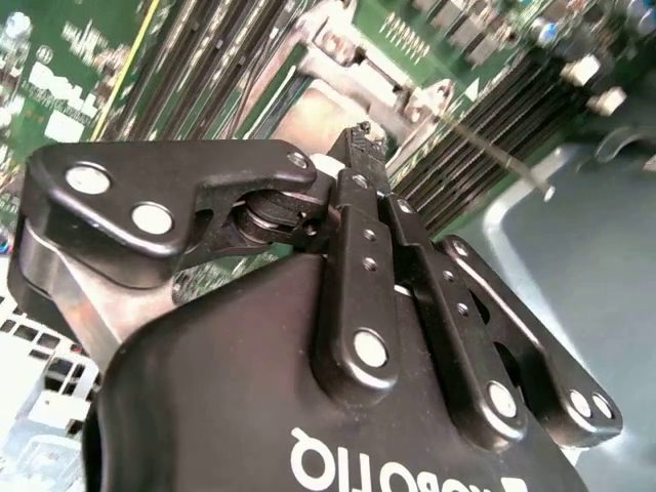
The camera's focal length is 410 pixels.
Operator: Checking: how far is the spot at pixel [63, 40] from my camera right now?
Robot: 0.156 metres
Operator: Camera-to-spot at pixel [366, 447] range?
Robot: 0.062 metres
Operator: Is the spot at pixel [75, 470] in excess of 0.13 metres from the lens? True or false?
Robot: True
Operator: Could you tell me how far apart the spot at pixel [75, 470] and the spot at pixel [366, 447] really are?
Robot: 0.217 metres
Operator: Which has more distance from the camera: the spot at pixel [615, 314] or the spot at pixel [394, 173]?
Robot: The spot at pixel [394, 173]
